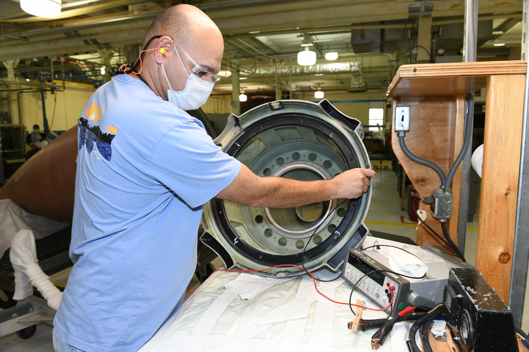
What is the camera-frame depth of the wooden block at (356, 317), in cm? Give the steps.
Opposite edges: (360, 300), (353, 331)
True size parallel to the image plane ≈ 10.2 cm
Apparent size = √((360 − 353)² + (331 − 300)²) = 32 px
Focal length ≈ 320 px
Distance = focal length × true size ÷ apparent size = 320 × 10.2 ÷ 32 = 102.0 cm
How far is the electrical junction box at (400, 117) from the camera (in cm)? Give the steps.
Opposite edges: (402, 106), (402, 131)
True size parallel to the image plane ≈ 11.6 cm
Apparent size = 131 − 106 = 25 px
Distance = focal length × true size ÷ apparent size = 320 × 11.6 ÷ 25 = 148.5 cm
